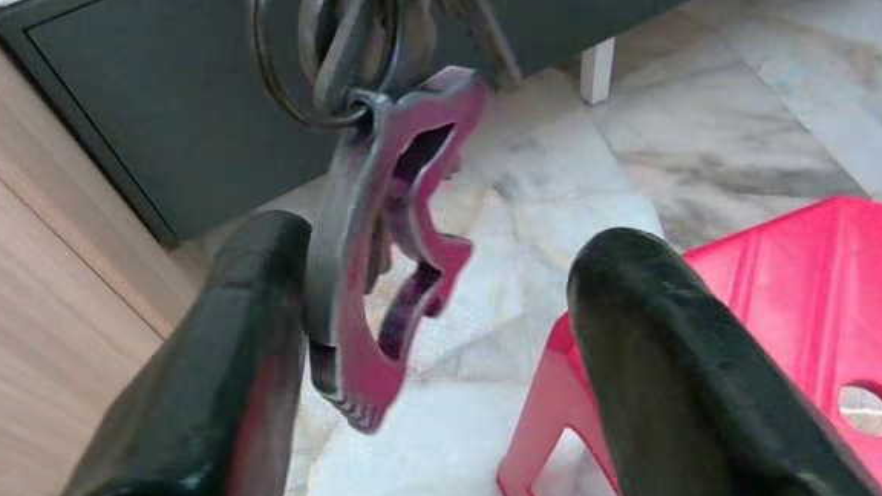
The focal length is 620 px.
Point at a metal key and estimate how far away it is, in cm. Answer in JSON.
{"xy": [391, 163], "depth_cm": 9.3}
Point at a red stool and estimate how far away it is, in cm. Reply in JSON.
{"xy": [800, 277], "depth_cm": 40.0}
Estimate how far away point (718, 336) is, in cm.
6.9
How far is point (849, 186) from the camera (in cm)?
96.6
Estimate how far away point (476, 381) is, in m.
0.867
